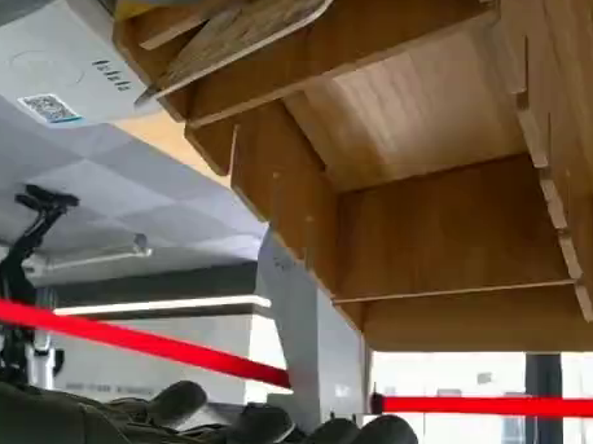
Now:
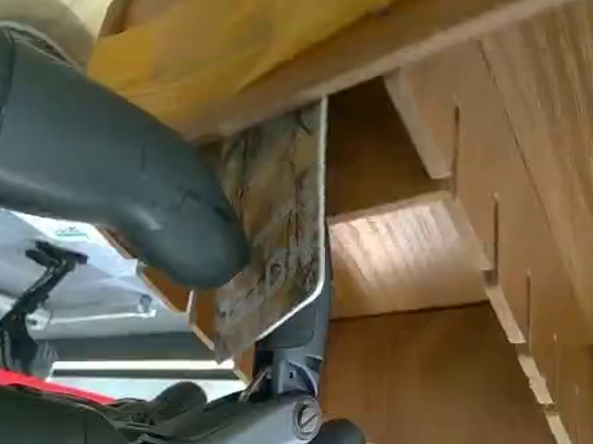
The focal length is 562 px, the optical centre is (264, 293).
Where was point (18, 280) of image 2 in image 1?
[11, 227]
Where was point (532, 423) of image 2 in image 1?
[544, 257]
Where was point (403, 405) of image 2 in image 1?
[424, 260]
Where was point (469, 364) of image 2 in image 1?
[484, 216]
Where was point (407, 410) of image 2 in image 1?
[428, 264]
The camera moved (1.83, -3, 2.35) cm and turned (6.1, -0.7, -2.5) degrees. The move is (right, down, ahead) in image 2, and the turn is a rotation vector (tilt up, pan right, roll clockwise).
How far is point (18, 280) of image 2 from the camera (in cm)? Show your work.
In image 1: (11, 227)
Lens distortion: small
Corrected for the turn = (11, 227) rotated by (-6.1, 0.7, 2.5) degrees = (23, 277)
Disparity in x = 23 - 18 = 5 px, too small to triangulate
Estimated depth: about 329.7 cm
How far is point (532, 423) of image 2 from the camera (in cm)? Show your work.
In image 1: (544, 257)
Lens distortion: small
Corrected for the turn = (544, 257) rotated by (-6.1, 0.7, 2.5) degrees = (553, 329)
Disparity in y = 329 - 423 = -94 px
Pixels from centre = 329 - 293 = 36 px
Depth = (focal length * move down - pixels from centre * move ahead) / disparity = (562 * (-3) - 36 * 2.35) / (-94) = (-1686 - 84.6) / (-94) = -1770.6 / (-94) = 18.8 cm
